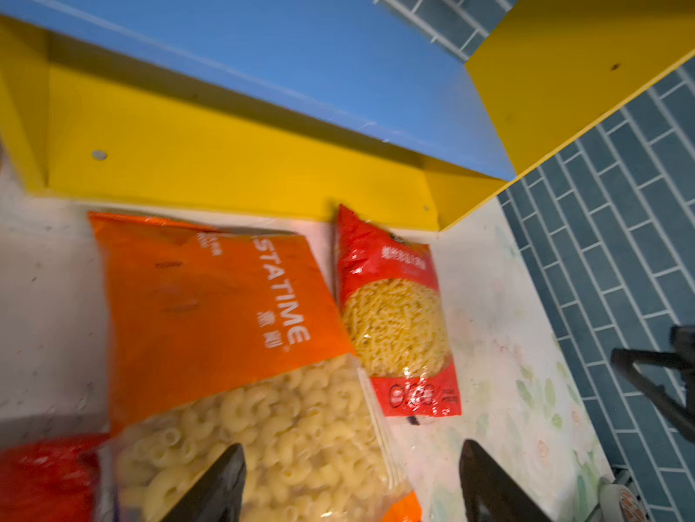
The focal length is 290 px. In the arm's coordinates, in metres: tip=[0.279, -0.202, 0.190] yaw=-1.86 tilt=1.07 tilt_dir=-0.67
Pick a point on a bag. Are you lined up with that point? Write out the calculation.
Bag: pixel (236, 365)
Spot straight below the gripper: (218, 454)
Gap right in the image: about -0.013 m (measured in the arm's xy plane; from this camera angle, the point appears right of the landing spot)
Gap up in the image: about 0.047 m
Image right, in the arm's axes = (cos(yaw), sin(yaw)) = (cos(-1.86), sin(-1.86)) = (-0.285, -0.958)
Image up, in the arm's axes = (-sin(yaw), cos(yaw)) = (0.958, -0.285)
Move = gap right * image right + gap up * image up = -0.013 * (-0.285, -0.958) + 0.047 * (0.958, -0.285) = (0.049, -0.001) m
New position = tip + move = (0.279, -0.202) + (0.049, -0.001) = (0.328, -0.203) m
Distance to move = sqrt(0.049^2 + (-0.001)^2) = 0.049 m
Lined up (within 0.02 m)? 0.049 >= 0.02, so no
